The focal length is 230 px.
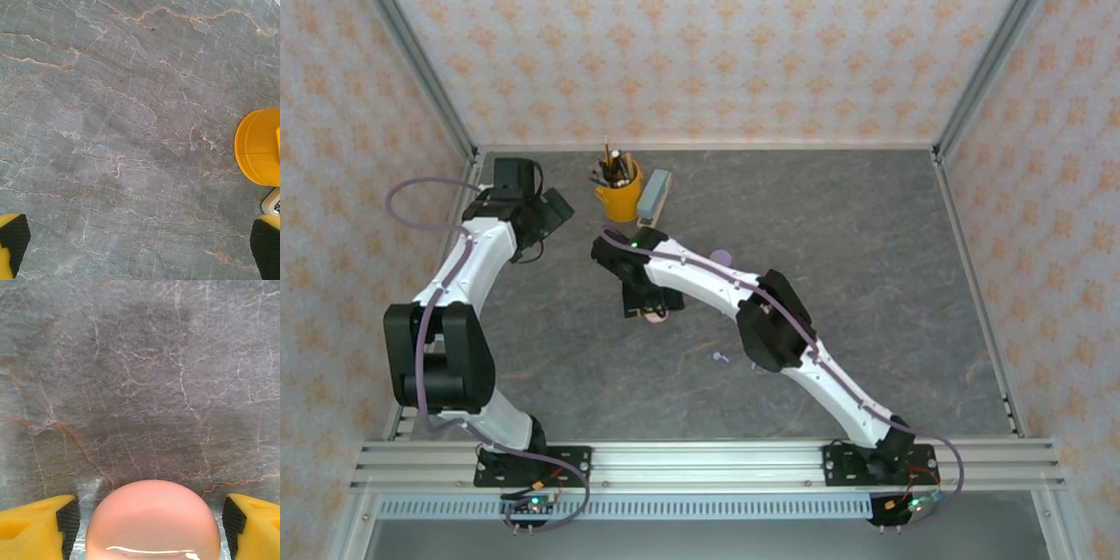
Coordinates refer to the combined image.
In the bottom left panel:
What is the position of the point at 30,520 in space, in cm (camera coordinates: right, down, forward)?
(-3.3, 3.0, 7.0)

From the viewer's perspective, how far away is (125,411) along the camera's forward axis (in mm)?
81

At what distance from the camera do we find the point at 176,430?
8.3 cm

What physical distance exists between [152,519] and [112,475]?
2.4cm

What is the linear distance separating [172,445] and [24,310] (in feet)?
0.22

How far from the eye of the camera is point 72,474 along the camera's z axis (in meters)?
0.09

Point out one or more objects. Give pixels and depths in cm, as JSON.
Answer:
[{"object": "pink charging case", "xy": [153, 525], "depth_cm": 7.2}]

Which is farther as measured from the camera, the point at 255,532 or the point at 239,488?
the point at 239,488

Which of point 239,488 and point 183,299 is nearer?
point 183,299

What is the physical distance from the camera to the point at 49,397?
79 millimetres

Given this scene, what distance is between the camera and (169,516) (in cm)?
7.3

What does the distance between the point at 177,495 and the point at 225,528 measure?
1.15 inches

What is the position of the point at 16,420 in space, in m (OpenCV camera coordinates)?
(-0.044, 0.000, 0.082)

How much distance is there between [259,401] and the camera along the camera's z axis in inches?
3.12

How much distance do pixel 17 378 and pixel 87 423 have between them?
0.03 meters

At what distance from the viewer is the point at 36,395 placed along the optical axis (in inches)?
3.12

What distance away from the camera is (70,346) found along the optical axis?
7.4cm
